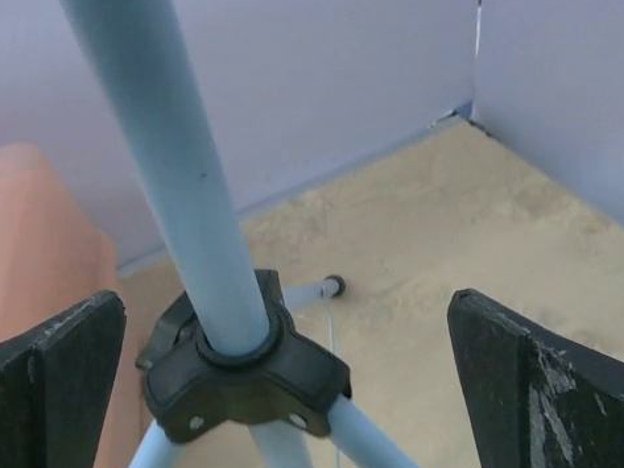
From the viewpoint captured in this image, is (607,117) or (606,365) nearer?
(606,365)

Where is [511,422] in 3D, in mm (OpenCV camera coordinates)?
(38, 36, 110)

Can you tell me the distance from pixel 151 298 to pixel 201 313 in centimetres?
39.3

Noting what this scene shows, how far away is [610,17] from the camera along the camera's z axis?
1.558ft

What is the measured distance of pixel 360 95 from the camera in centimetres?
61.0

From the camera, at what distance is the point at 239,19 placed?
0.50m

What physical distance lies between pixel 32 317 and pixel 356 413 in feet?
0.64

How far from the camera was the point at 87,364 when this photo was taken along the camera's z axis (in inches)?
4.80

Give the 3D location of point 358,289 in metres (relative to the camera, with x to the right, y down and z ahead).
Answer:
(0.040, 0.049, 0.505)

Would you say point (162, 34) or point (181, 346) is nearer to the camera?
point (162, 34)

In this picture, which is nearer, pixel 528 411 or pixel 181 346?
pixel 528 411

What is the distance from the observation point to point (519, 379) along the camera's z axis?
4.22 inches

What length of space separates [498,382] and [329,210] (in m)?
0.47

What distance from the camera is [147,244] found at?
1.904 ft

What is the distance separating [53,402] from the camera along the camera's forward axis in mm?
104

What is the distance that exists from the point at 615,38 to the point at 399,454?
17.24 inches

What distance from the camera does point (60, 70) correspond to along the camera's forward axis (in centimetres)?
45.3

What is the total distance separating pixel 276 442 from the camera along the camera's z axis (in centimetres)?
19.8

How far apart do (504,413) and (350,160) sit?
542mm

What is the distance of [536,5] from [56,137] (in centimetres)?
45.2

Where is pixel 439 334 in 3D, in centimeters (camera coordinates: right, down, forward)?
(10.1, 8.0, 46.0)

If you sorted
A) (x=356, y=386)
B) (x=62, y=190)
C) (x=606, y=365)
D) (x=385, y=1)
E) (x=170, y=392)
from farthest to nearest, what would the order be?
(x=385, y=1) > (x=356, y=386) > (x=62, y=190) > (x=170, y=392) > (x=606, y=365)

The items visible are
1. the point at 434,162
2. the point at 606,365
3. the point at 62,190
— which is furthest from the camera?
the point at 434,162
